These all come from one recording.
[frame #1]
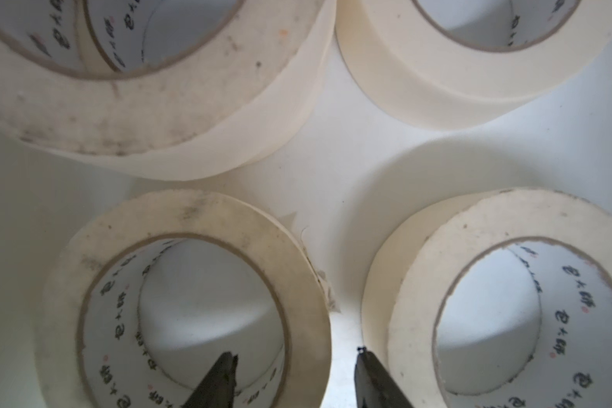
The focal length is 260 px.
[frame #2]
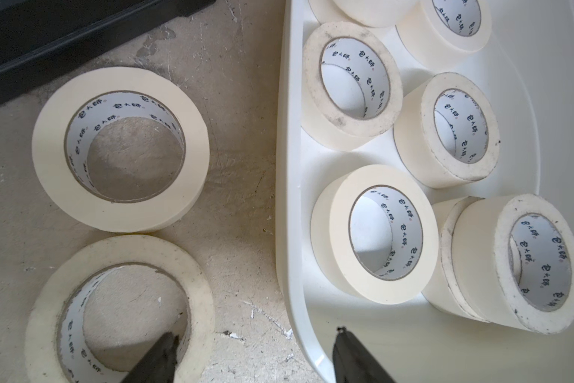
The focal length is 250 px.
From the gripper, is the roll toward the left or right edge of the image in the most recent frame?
Right.
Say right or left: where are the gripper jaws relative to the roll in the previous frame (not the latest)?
Left.
